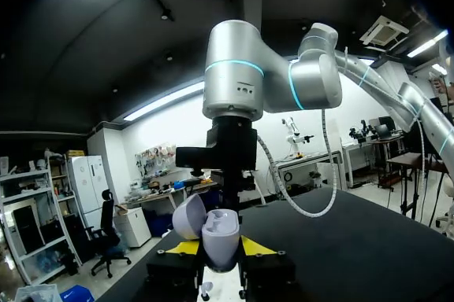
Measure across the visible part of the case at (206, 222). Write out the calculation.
Actual span ≈ 4.7 cm
Edge pixels: (183, 201), (236, 249)
Span in pixels = √((236 − 183)² + (249 − 201)²) = 72 px
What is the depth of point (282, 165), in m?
2.155
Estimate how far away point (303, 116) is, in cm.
279.0
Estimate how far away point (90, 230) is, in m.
1.773
